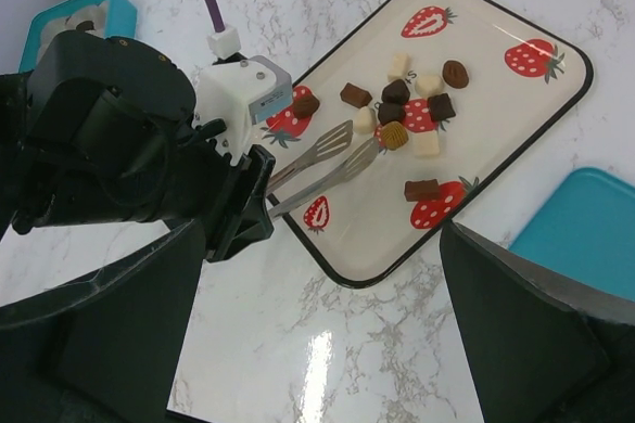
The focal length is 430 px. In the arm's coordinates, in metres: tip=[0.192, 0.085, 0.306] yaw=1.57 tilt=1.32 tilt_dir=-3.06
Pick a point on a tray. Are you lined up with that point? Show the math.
Tray: at (362, 234)
Going straight down, the gripper lands at: (427, 320)
Gap right in the image ≈ -0.058 m
Gap up in the image ≈ 0.089 m
Image right, in the arm's axes = (cos(yaw), sin(yaw)) = (cos(1.57), sin(1.57)) = (0.001, 1.000)
Image up, in the arm's axes = (-sin(yaw), cos(yaw)) = (-1.000, 0.001)
Move = gap right × image right + gap up × image up = -0.058 × (0.001, 1.000) + 0.089 × (-1.000, 0.001) = (-0.089, -0.058) m
New position = tip + move = (0.192, 0.085) + (-0.089, -0.058) = (0.103, 0.027) m
Distance to move = √((-0.089)² + (-0.058)²) = 0.106 m
Lined up (within 0.02 m)? 0.106 ≥ 0.02, so no
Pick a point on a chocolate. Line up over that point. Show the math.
Chocolate: at (354, 95)
Going straight down, the gripper lands at: (427, 320)
Gap right in the image ≈ -0.055 m
Gap up in the image ≈ 0.258 m
Image right, in the arm's axes = (cos(yaw), sin(yaw)) = (cos(1.57), sin(1.57)) = (0.001, 1.000)
Image up, in the arm's axes = (-sin(yaw), cos(yaw)) = (-1.000, 0.001)
Move = gap right × image right + gap up × image up = -0.055 × (0.001, 1.000) + 0.258 × (-1.000, 0.001) = (-0.258, -0.055) m
New position = tip + move = (0.192, 0.085) + (-0.258, -0.055) = (-0.066, 0.030) m
Distance to move = √((-0.258)² + (-0.055)²) = 0.264 m
Lined up before the move (within 0.02 m)? 0.264 ≥ 0.02, so no
